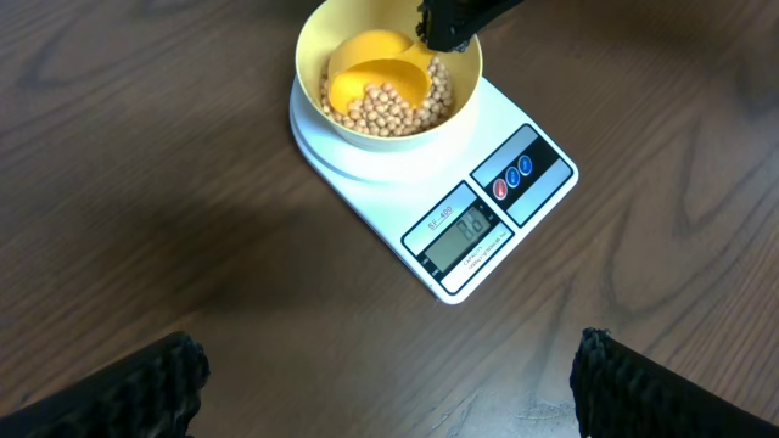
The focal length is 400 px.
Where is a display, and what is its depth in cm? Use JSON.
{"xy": [469, 229], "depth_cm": 28.7}
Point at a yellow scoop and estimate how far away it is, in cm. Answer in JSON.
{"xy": [377, 59], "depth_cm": 22.9}
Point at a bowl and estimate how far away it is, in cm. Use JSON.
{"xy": [342, 18], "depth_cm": 27.6}
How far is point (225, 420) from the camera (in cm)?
25.7
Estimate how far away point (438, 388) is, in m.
0.27
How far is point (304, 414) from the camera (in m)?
0.26
